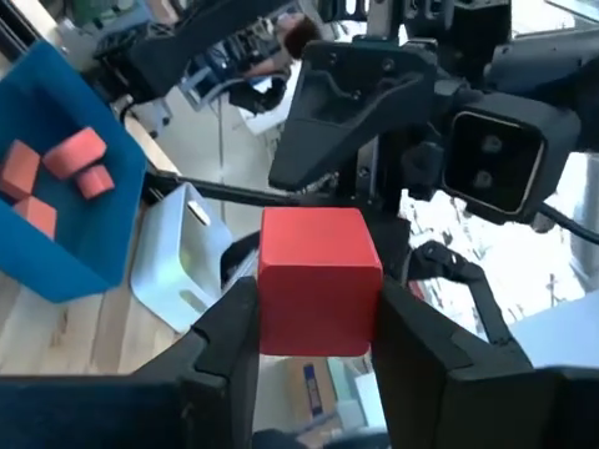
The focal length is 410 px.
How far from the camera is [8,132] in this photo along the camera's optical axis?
0.414m

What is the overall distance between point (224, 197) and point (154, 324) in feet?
0.781

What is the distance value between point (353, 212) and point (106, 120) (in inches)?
19.60

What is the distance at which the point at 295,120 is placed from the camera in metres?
0.171

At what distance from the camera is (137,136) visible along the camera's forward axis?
617 millimetres

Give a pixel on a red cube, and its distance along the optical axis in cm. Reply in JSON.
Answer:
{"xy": [317, 281], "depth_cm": 9.3}

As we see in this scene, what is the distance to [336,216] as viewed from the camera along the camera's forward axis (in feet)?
0.371

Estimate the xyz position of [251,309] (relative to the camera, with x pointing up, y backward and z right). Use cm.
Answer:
(-1.8, -8.5, -1.0)

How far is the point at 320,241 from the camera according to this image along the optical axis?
0.101 metres

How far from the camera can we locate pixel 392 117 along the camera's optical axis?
0.582ft

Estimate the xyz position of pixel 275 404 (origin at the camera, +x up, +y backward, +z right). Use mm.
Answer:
(-1313, -2918, -181)

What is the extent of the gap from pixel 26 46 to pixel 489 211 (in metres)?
0.568

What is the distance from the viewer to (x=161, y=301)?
509 mm

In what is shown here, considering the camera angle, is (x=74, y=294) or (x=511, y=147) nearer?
(x=511, y=147)

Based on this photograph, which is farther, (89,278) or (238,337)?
(89,278)

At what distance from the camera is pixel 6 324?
322 millimetres

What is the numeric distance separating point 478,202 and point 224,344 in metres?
0.187

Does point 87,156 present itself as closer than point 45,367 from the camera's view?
No
